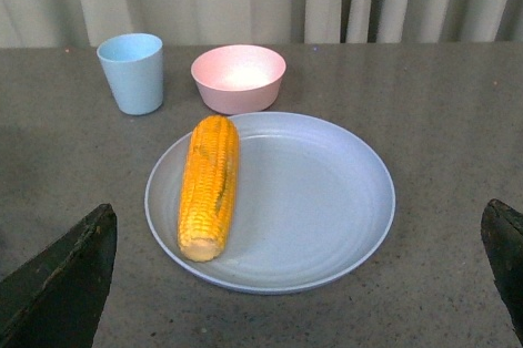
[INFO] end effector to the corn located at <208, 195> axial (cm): 20.7
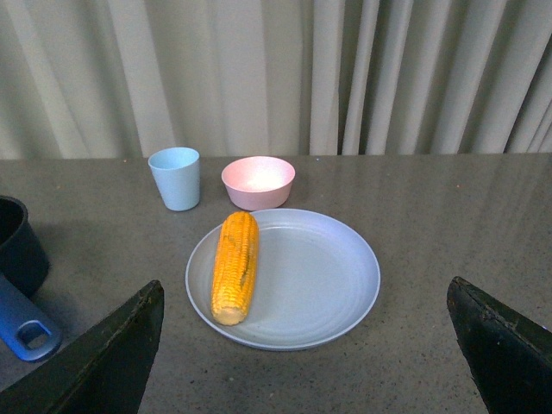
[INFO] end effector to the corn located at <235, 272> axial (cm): 20.9
